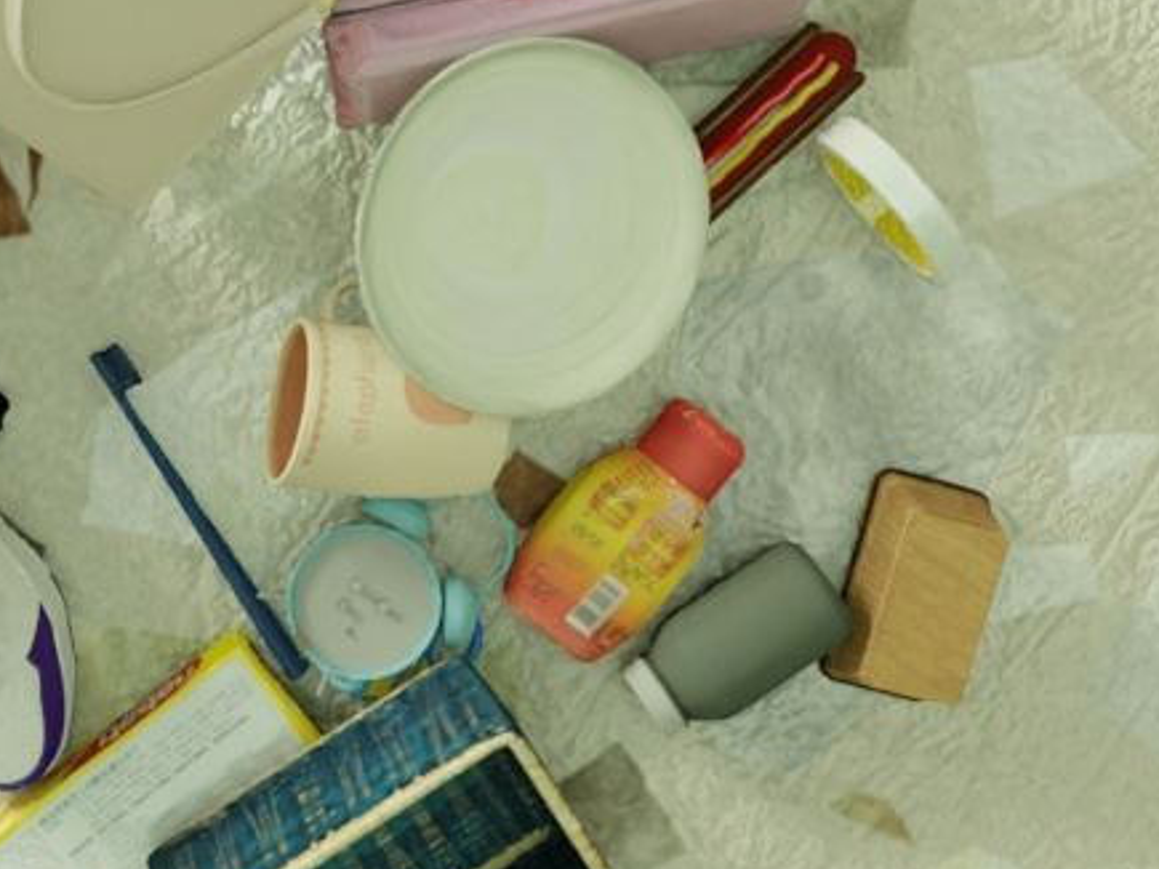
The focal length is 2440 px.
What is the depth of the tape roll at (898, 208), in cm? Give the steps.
Edge pixels: (828, 122), (953, 272)
Real span parallel to the image plane ≈ 9.3 cm
Span in pixels = √((953 - 828)² + (272 - 122)²) = 195 px
Distance = focal length × real span / span in pixels = 2440 × 9.3 / 195 = 116.4 cm
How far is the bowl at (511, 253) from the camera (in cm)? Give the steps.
Edge pixels: (527, 39), (527, 420)
Real span parallel to the image plane ≈ 17.8 cm
Span in pixels = 420 - 39 = 381 px
Distance = focal length × real span / span in pixels = 2440 × 17.8 / 381 = 114.0 cm
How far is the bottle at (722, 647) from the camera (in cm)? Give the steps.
Edge pixels: (641, 704), (829, 578)
Real span parallel to the image plane ≈ 11.2 cm
Span in pixels = √((829 - 641)² + (704 - 578)²) = 226 px
Distance = focal length × real span / span in pixels = 2440 × 11.2 / 226 = 120.9 cm
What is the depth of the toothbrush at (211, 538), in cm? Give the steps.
Edge pixels: (102, 347), (296, 681)
Real span parallel to the image plane ≈ 18.9 cm
Span in pixels = √((296 - 102)² + (681 - 347)²) = 386 px
Distance = focal length × real span / span in pixels = 2440 × 18.9 / 386 = 119.5 cm
